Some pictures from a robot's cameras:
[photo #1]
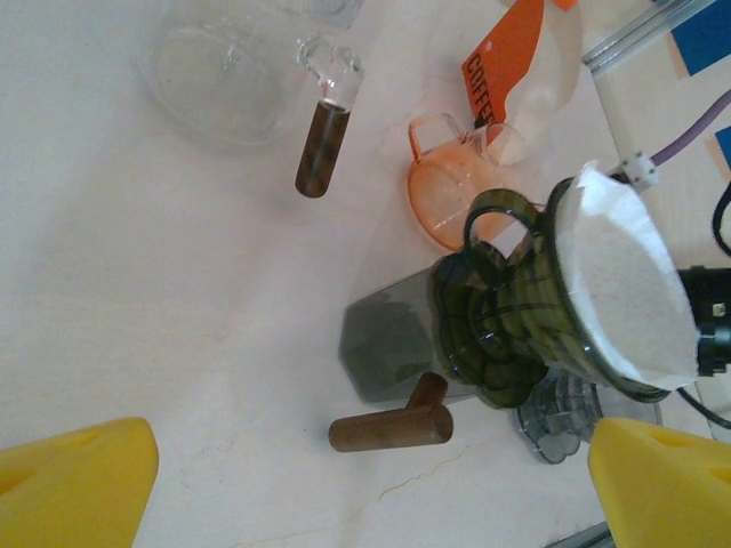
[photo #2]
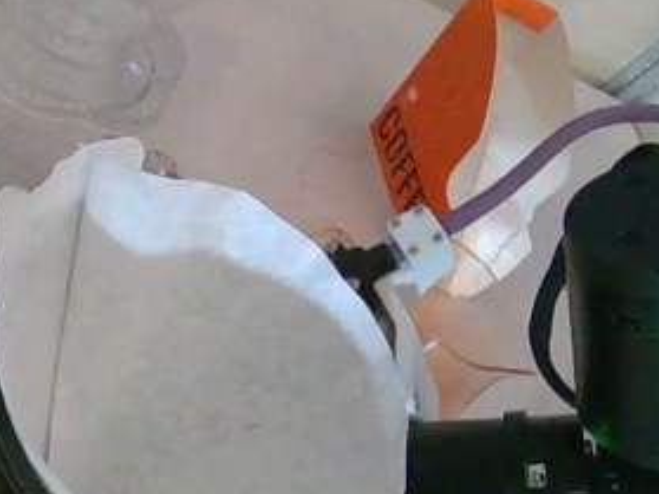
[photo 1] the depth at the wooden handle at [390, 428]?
About 24.0 centimetres from the camera.
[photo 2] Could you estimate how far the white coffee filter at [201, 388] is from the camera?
Depth: 19.8 centimetres.
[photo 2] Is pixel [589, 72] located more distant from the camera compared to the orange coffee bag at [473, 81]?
yes
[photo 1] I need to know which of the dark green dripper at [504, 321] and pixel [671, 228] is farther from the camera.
That's pixel [671, 228].
